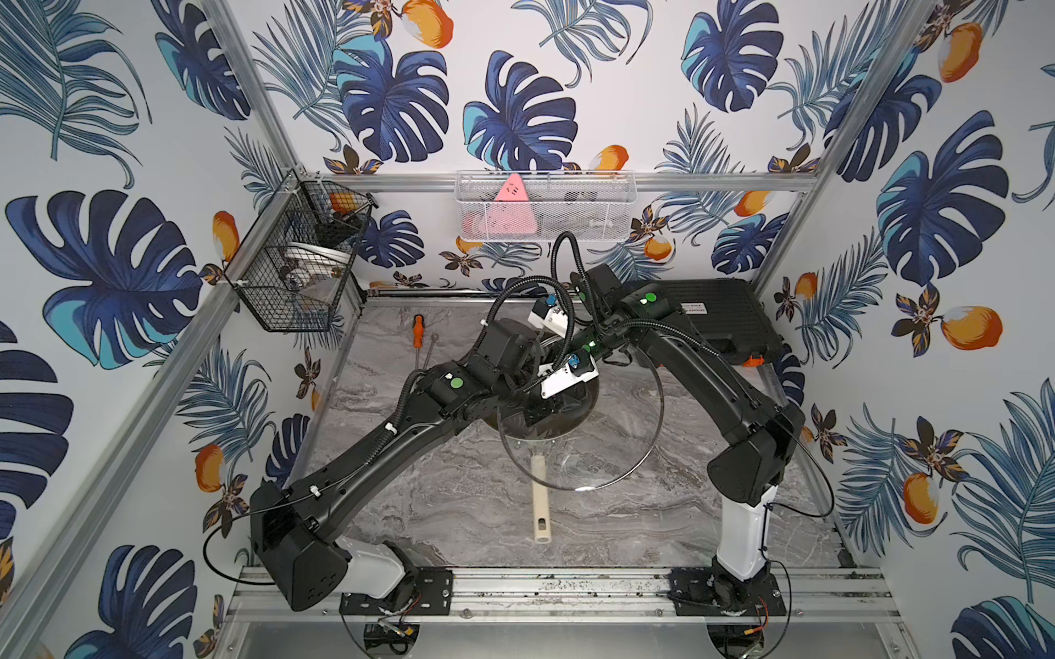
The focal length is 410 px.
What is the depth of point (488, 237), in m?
0.934
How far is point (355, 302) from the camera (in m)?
1.231
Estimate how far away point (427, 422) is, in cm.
47.8
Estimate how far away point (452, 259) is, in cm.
116.4
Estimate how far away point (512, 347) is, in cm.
54.4
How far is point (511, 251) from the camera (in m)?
1.135
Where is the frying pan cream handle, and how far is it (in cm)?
(538, 465), 83.3 cm
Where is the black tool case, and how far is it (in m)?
(728, 307), 1.134 m
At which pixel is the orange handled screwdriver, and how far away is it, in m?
(418, 329), 1.150 m
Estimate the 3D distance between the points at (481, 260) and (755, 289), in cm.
79.5
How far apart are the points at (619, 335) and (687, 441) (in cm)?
51.1
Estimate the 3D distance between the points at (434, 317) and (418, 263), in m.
0.160
